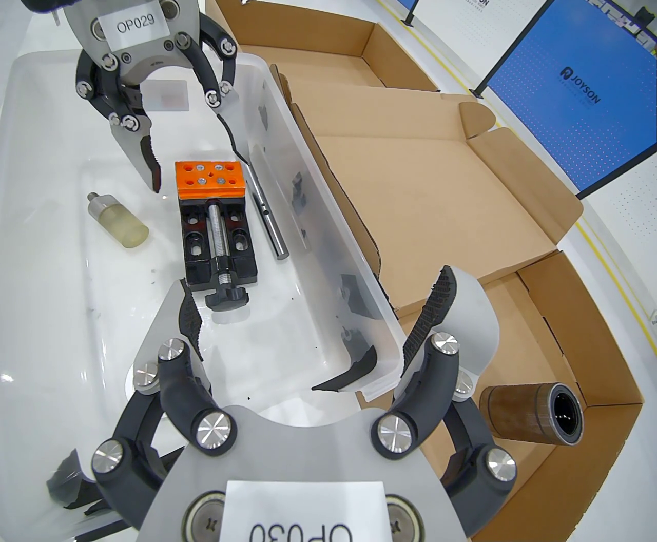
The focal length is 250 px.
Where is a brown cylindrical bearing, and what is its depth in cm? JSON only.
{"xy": [533, 412], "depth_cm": 20.1}
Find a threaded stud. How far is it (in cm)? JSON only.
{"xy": [121, 225], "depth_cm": 20.4}
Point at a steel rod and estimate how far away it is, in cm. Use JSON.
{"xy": [268, 215], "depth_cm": 25.7}
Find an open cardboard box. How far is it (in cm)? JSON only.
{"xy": [436, 206], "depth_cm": 27.3}
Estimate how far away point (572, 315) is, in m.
0.301
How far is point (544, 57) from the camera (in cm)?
176.7
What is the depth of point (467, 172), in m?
0.329
